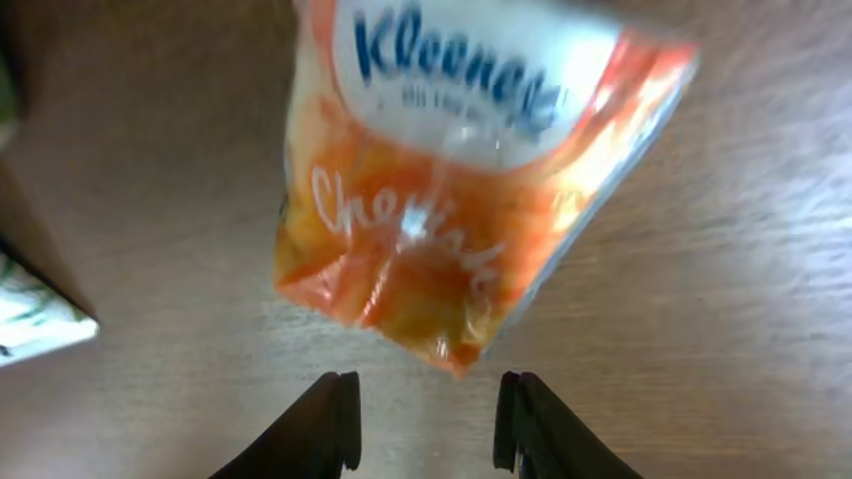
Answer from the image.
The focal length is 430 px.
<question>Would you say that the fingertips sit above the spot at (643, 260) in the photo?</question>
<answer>no</answer>
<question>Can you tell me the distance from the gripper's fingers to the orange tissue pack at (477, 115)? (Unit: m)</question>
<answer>about 0.061 m</answer>
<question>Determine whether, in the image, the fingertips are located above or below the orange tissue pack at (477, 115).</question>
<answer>below</answer>
